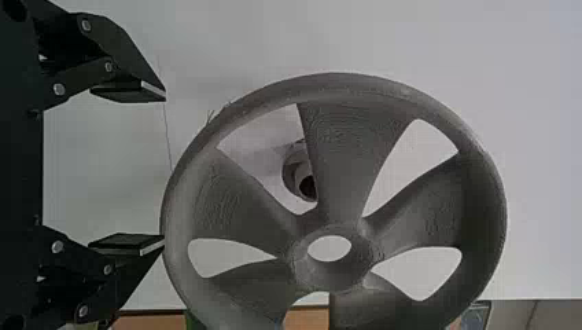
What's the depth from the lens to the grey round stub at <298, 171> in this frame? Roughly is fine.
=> 34 cm.
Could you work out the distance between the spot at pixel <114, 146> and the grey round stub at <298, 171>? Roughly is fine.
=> 28 cm.
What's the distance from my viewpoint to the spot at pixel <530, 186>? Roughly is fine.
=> 48 cm.
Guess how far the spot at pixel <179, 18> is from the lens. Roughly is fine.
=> 37 cm.
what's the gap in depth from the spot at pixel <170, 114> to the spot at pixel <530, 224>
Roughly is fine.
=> 9 cm.
